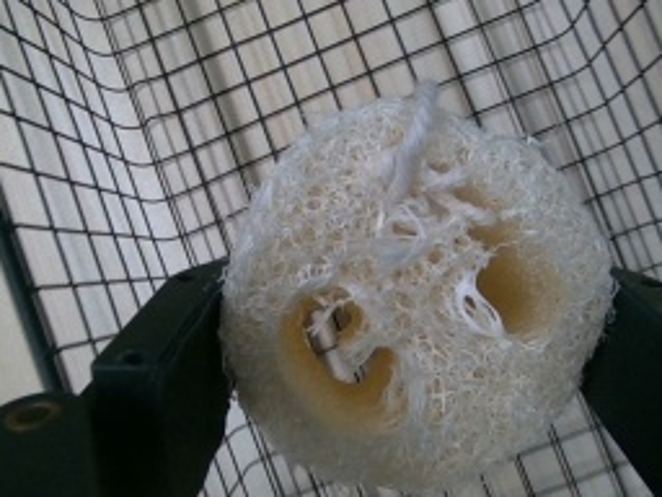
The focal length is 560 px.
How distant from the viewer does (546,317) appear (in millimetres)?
73

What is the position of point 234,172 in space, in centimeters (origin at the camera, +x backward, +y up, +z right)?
(-18.8, 2.5, -3.2)

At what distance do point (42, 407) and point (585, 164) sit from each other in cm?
16.1

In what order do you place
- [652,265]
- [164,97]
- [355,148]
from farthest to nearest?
[164,97]
[652,265]
[355,148]

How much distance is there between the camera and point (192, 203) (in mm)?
190

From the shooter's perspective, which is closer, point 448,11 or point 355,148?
point 355,148

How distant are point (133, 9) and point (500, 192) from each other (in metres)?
0.168

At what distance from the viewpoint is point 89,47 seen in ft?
0.641

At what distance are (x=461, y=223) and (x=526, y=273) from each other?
0.037 feet

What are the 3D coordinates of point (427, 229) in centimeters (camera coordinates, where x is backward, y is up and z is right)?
(-7.0, 0.2, 1.2)

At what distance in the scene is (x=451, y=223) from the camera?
0.229 ft

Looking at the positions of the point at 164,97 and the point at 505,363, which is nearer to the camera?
the point at 505,363

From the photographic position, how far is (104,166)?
0.194m

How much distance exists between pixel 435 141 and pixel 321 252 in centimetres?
2.0

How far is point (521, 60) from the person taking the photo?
0.176m

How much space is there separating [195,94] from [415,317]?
0.144m

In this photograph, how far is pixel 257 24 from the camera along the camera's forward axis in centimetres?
18.7

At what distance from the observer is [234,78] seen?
18.8 cm

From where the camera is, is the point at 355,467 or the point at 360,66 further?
the point at 360,66

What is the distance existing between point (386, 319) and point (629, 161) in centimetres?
13.6

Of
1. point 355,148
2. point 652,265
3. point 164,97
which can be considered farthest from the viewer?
point 164,97

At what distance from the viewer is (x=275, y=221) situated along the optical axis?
0.070m

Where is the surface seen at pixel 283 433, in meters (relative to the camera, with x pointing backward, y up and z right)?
(-0.078, -0.026, -0.007)
